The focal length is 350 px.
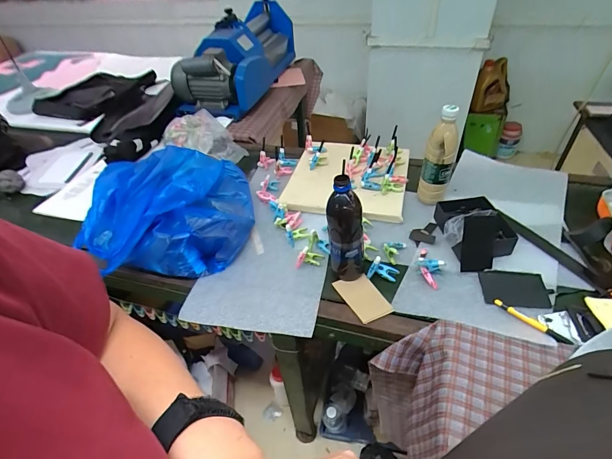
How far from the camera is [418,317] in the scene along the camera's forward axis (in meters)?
0.61

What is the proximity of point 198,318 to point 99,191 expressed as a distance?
30.4 cm

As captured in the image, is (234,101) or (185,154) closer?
(185,154)

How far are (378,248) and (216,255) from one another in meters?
0.34

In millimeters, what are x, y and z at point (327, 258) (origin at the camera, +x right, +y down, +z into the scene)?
(47, 62, 739)

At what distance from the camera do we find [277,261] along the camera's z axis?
2.390 feet

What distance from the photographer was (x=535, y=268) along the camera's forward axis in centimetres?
67.0

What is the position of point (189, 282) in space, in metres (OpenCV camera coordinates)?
(-0.237, 0.107, 0.706)

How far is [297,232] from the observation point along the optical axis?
782 mm

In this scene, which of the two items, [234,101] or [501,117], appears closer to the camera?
[234,101]

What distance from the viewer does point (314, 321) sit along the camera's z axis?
61.6cm

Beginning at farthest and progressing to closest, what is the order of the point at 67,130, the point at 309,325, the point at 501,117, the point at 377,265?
the point at 501,117 → the point at 67,130 → the point at 377,265 → the point at 309,325

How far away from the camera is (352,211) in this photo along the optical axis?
1.989ft

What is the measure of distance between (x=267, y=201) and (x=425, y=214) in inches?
15.10

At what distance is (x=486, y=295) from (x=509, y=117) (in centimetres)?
218.5

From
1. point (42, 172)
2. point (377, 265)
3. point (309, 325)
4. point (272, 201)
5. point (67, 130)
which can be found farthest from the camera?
point (67, 130)

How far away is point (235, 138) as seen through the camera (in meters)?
1.13

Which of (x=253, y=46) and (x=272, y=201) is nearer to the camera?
(x=272, y=201)

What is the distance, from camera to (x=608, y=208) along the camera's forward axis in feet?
2.48

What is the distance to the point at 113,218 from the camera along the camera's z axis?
2.279 feet

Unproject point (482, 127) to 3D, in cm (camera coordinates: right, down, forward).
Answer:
(115.0, -66.6, 226.4)

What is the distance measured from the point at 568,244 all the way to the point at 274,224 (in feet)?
2.07

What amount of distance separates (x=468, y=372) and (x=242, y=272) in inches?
17.27
